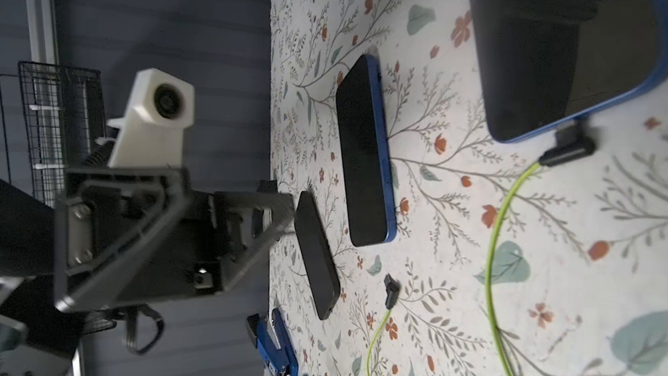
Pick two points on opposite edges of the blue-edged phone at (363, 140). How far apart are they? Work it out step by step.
Actual size: about 14.7 cm
Endpoints: (355, 63), (374, 244)
Size in the image = sqrt((374 - 355)^2 + (244 - 63)^2) = 182 px
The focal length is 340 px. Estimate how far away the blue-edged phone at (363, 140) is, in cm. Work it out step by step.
Distance from the camera = focal length * actual size / size in the image = 340 * 14.7 / 182 = 27.5 cm
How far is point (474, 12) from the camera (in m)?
0.17
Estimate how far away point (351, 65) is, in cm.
32.2
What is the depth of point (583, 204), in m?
0.13
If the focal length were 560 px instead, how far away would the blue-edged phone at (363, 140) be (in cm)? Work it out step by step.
Distance from the camera = focal length * actual size / size in the image = 560 * 14.7 / 182 = 45.2 cm
